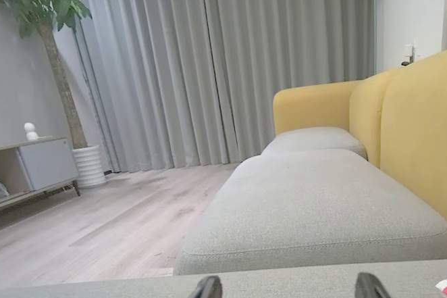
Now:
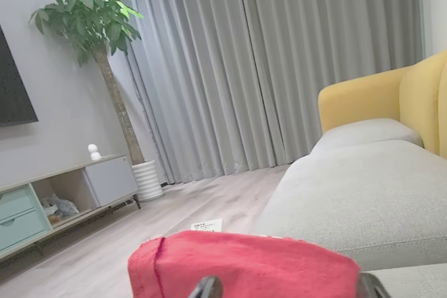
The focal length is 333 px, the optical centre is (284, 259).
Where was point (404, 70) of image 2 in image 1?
[355, 84]
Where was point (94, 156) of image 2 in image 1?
[31, 136]
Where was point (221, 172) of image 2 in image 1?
[171, 165]
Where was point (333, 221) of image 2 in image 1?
[272, 221]
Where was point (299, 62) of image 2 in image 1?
[257, 62]
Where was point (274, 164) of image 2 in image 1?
[227, 161]
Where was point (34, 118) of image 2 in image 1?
out of view
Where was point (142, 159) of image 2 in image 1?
[84, 143]
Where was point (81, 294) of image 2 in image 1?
[6, 283]
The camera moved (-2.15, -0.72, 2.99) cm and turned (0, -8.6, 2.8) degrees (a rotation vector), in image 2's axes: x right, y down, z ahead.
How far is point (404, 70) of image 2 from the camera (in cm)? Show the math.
Match in image 1: (355, 84)
Lens distortion: small
With the camera's turn undone = (355, 84) rotated by (0, 8.6, -2.8) degrees = (400, 72)
Disparity in x = 400 - 404 = -4 px, too small to triangulate
Depth by eye ~ 235.4 cm
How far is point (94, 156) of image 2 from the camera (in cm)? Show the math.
Match in image 1: (31, 136)
Lens distortion: too large to triangulate
Depth by eye ~ 278.9 cm
